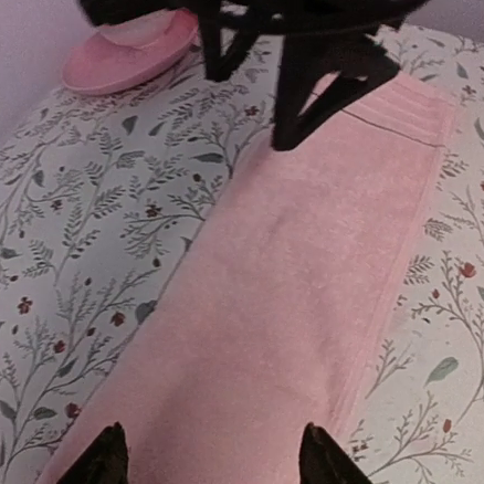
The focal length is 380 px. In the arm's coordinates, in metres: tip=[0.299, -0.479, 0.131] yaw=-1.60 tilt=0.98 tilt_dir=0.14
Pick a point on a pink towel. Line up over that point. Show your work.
Pink towel: at (258, 342)
Where the gripper would land: (265, 445)
Offset right in the image ≈ -0.003 m
Offset up in the image ≈ 0.067 m
Image right, in the arm's axes = (cos(yaw), sin(yaw)) = (cos(-1.60), sin(-1.60)) = (-0.029, -1.000)
Image up, in the arm's axes = (-sin(yaw), cos(yaw)) = (1.000, -0.029)
Move = offset right · image right + offset up · image up = -0.003 · (-0.029, -1.000) + 0.067 · (1.000, -0.029) = (0.067, 0.001) m
Target = tip + move = (0.299, -0.479) + (0.067, 0.001) = (0.366, -0.478) m
Distance to move = √(0.067² + 0.001²) = 0.067 m
Lined up before the move (within 0.02 m)? 0.067 ≥ 0.02, so no
